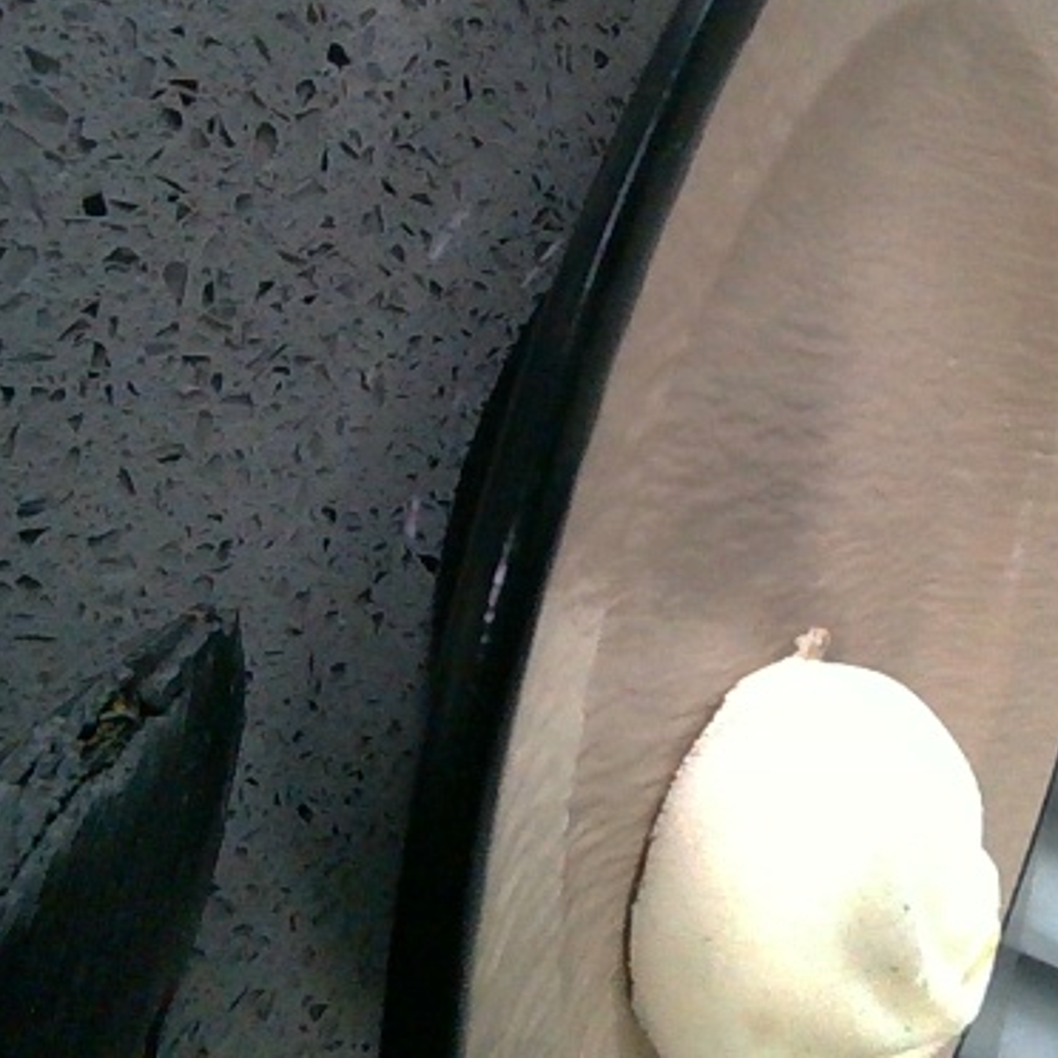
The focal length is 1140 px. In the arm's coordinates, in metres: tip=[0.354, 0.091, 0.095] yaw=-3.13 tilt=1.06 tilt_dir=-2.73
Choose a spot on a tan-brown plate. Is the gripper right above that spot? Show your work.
Tan-brown plate: at (826, 382)
Where the gripper would land: (334, 558)
Gap right in the picture ≈ 0.071 m
Gap up in the picture ≈ 0.012 m
Picture right, in the arm's axes = (cos(yaw), sin(yaw)) = (cos(-3.13), sin(-3.13)) = (-1.000, -0.012)
Picture up, in the arm's axes = (-sin(yaw), cos(yaw)) = (0.012, -1.000)
Move = gap right × picture right + gap up × picture up = 0.071 × (-1.000, -0.012) + 0.012 × (0.012, -1.000) = (-0.071, -0.013) m
New position = tip + move = (0.354, 0.091) + (-0.071, -0.013) = (0.283, 0.078) m
Distance to move = √((-0.071)² + (-0.013)²) = 0.072 m
Lined up (within 0.02 m)? 0.072 ≥ 0.02, so no
